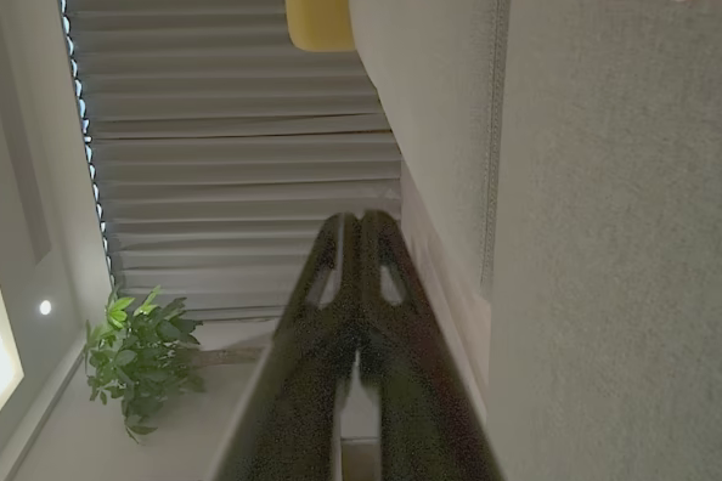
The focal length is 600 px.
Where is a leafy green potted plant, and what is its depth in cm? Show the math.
Pixel: (141, 355)
Opposite edges: (86, 367), (198, 359)
Apparent span = sqrt((198 - 86)**2 + (367 - 359)**2) = 112 px
Physical span ~ 61.8 cm
Distance = focal length * physical span / apparent span = 600 * 61.8 / 112 = 331.1 cm
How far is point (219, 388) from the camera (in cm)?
357.5
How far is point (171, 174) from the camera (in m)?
3.843
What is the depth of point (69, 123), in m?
3.615
